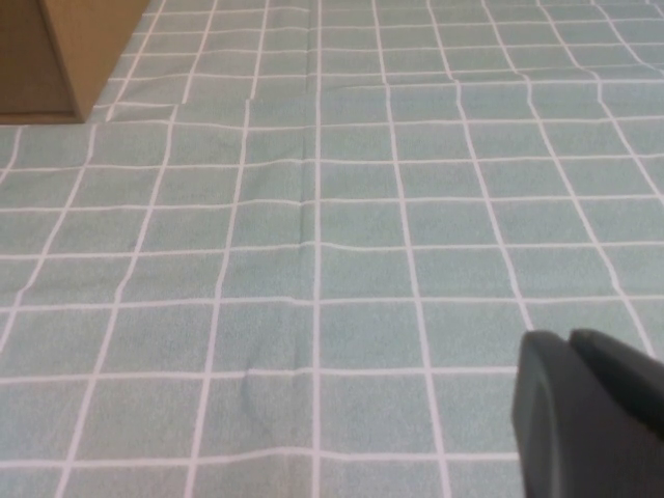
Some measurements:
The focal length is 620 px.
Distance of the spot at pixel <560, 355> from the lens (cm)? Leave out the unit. 10.0
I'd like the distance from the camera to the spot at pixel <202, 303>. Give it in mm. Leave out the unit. 294
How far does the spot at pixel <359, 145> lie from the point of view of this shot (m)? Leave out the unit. 0.387
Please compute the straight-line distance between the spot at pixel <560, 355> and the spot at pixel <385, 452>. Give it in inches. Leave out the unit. 5.7
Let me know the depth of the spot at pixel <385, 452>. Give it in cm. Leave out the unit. 23.3
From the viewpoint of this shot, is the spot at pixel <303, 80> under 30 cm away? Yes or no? no
